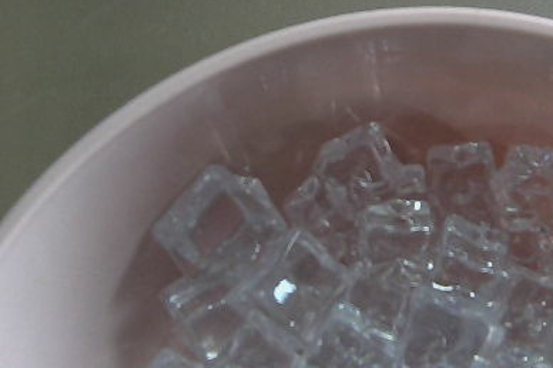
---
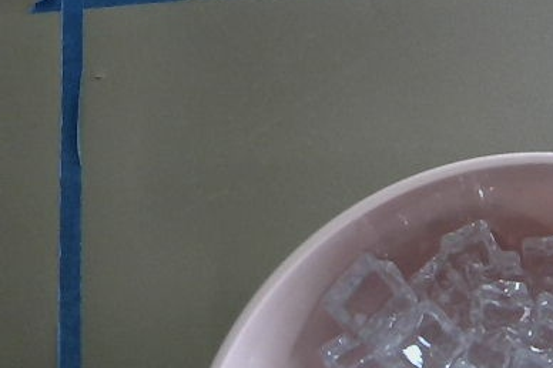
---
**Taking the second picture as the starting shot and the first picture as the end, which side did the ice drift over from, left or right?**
right

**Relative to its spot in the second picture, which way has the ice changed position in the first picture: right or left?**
left

